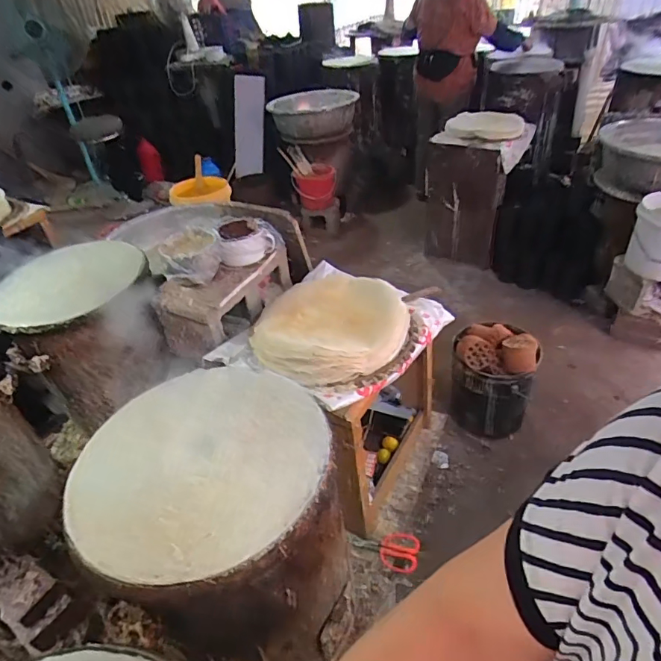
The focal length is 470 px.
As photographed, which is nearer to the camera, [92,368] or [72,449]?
[92,368]

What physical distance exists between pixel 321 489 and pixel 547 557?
1.292 ft

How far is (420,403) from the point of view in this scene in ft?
4.980

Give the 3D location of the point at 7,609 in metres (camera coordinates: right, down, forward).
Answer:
(-0.739, 0.639, 1.067)

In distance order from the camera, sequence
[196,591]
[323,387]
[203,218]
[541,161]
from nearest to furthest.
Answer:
[196,591], [323,387], [203,218], [541,161]

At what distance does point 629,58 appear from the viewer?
2.212 metres

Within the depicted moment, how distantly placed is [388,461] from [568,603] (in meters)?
1.152

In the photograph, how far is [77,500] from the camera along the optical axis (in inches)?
25.41

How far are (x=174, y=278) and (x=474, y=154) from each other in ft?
5.185

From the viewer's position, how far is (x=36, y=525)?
3.836 feet

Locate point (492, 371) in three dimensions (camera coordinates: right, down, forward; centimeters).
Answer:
(51.8, 13.2, 149.1)

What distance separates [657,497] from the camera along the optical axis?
8.58 inches

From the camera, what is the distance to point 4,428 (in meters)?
1.074

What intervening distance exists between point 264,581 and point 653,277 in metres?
1.827

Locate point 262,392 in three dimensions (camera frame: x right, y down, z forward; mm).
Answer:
(-111, 103, 769)

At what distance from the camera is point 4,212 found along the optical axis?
1976mm

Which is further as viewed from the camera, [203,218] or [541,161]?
[541,161]

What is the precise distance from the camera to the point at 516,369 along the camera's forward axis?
1.481 meters

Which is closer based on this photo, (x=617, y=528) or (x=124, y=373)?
(x=617, y=528)

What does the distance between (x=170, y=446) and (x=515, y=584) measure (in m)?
0.528

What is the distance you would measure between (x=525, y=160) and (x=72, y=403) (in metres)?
2.110

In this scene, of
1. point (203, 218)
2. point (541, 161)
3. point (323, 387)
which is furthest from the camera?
point (541, 161)

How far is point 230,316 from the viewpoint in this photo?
1370 mm
